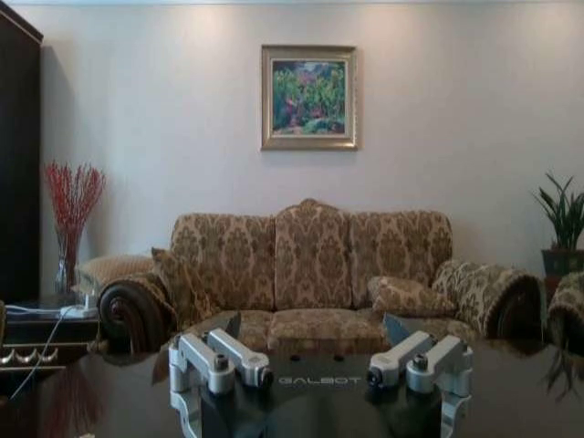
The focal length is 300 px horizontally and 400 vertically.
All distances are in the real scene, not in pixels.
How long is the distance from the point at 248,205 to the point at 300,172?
1.555 feet

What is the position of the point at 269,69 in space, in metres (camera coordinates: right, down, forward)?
(-0.208, -0.963, 2.455)

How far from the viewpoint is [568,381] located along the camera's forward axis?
0.803m

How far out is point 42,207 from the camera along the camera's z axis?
7.874 feet

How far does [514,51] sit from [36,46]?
3.930 m

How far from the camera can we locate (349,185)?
8.083 ft

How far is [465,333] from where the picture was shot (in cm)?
148.1

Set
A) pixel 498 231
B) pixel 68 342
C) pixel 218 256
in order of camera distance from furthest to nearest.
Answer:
pixel 498 231, pixel 218 256, pixel 68 342

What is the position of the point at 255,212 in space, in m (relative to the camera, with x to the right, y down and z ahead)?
(-0.326, -0.078, 2.438)

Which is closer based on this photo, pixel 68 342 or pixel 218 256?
pixel 68 342

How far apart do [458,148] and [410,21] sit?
906 mm

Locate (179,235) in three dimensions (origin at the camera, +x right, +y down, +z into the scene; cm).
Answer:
(-82.1, 5.9, 210.9)

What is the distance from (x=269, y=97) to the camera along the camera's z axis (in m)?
2.456

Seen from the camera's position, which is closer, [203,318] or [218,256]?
[203,318]

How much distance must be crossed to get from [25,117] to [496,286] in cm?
328.9

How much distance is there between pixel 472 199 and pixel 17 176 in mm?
3545

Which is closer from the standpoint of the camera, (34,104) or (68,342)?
(68,342)

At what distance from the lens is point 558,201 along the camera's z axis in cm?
245.1

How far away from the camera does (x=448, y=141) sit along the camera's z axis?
8.148 feet

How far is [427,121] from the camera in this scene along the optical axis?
8.162 feet

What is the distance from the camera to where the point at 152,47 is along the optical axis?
2.458 m

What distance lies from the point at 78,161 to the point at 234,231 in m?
1.431

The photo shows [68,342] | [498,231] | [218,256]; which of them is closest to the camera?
[68,342]
